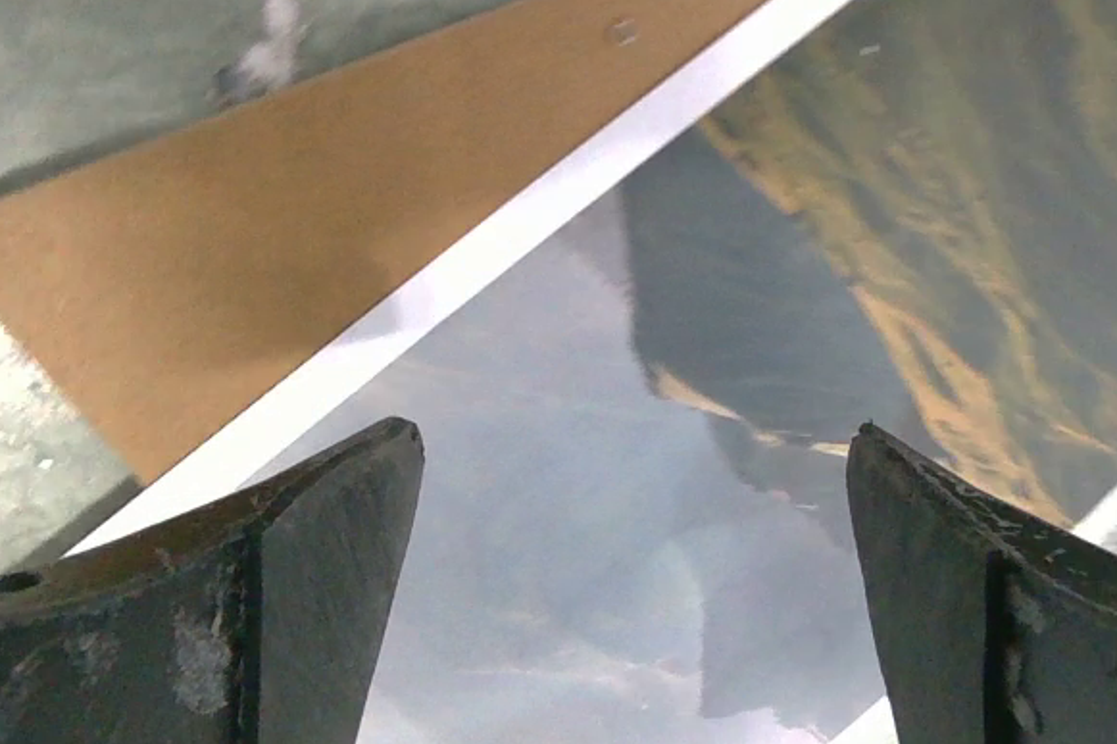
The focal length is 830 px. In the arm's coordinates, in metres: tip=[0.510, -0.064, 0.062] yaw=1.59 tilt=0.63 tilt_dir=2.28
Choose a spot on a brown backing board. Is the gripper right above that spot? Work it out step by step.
Brown backing board: at (175, 266)
Where the gripper would land: (536, 329)
Gap right in the picture: about -0.064 m
Gap up in the picture: about 0.028 m
Picture right, in the arm's axes = (cos(yaw), sin(yaw)) = (cos(1.59), sin(1.59)) = (-0.019, 1.000)
Picture up, in the arm's axes = (-sin(yaw), cos(yaw)) = (-1.000, -0.019)
Move = gap right * picture right + gap up * picture up = -0.064 * (-0.019, 1.000) + 0.028 * (-1.000, -0.019) = (-0.027, -0.065) m
Goal = tip + move = (0.510, -0.064) + (-0.027, -0.065) = (0.483, -0.129) m
Distance to move = sqrt((-0.027)^2 + (-0.065)^2) = 0.070 m
Lined up (within 0.02 m)? 0.070 >= 0.02, so no
